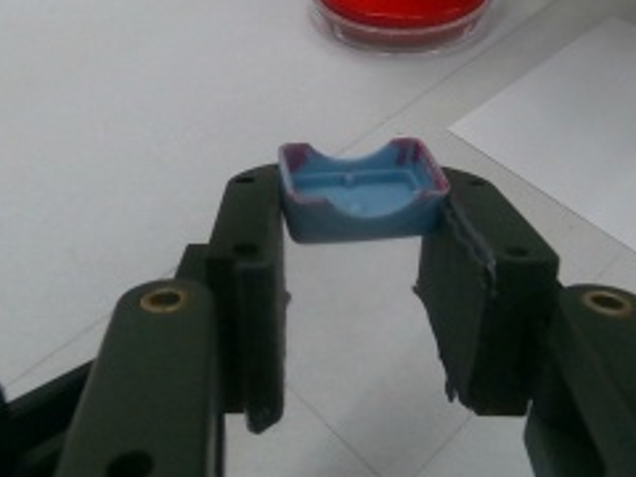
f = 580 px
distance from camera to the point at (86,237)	18.3cm.
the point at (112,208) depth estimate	19.1cm.
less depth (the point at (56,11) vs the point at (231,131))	The point at (231,131).
